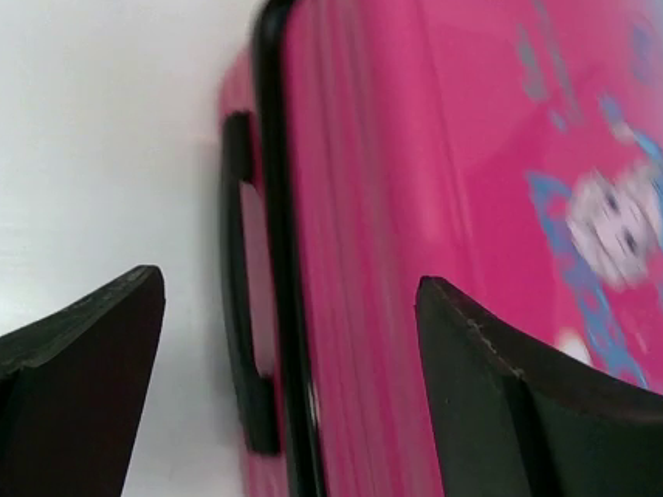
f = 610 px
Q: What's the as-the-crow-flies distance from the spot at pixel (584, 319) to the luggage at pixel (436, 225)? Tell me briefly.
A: ~88 millimetres
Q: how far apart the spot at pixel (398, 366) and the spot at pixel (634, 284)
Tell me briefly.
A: About 131 millimetres apart.
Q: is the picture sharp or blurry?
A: it's fairly blurry, especially the printed design on the right.
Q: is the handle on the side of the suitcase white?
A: no, the side handle is black.
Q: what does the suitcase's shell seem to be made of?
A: hard, shiny plastic
